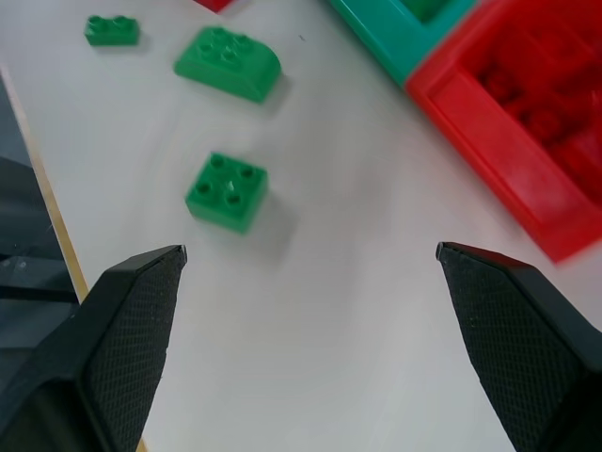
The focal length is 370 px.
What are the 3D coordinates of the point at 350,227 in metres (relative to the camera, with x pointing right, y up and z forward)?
(0.029, -0.001, 0.201)

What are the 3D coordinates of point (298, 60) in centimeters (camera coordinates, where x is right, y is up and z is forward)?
(0.1, 11.0, 24.9)

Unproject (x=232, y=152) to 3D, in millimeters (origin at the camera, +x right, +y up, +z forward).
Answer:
(-38, 43, 218)

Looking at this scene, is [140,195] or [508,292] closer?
[508,292]

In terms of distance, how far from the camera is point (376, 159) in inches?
8.62

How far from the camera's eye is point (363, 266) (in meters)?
0.191

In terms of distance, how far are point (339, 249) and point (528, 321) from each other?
130 mm

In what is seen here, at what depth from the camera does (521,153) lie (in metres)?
0.180

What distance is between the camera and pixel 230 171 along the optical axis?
0.191 meters

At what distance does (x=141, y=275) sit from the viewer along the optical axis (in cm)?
7.5

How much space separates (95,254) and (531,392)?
193 millimetres

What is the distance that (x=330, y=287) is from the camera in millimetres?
187

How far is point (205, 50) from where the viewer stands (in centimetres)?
22.6

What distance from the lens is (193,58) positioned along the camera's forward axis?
0.744ft

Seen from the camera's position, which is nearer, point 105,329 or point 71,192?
point 105,329

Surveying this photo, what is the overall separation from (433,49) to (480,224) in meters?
0.098

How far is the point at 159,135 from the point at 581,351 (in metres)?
0.220

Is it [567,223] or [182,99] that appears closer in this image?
[567,223]

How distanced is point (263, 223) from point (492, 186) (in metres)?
0.119

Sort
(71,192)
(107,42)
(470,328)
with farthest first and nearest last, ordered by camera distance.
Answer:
(107,42) > (71,192) > (470,328)

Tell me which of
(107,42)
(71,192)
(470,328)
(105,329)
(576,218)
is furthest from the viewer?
(107,42)

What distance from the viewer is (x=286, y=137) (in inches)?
8.80
